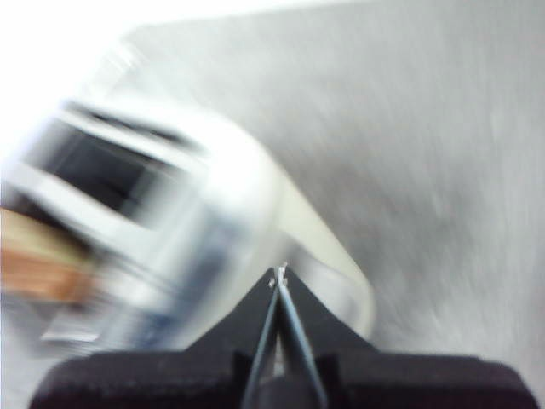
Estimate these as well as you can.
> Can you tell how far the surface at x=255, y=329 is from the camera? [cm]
9 cm.
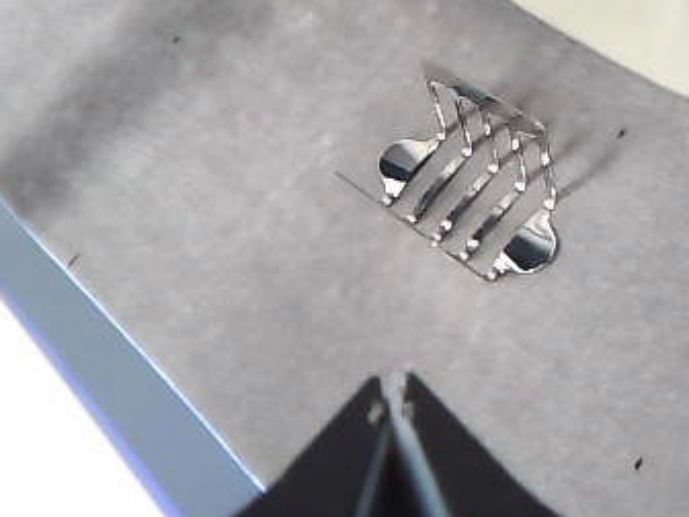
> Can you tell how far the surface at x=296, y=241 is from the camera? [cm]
51 cm.
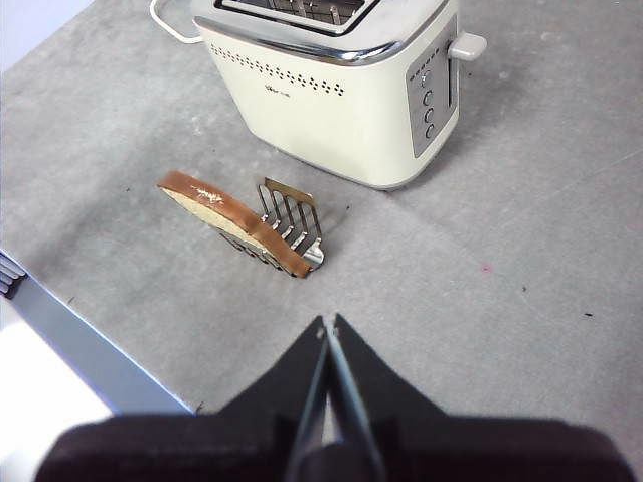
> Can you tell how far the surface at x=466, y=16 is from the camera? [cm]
61 cm.
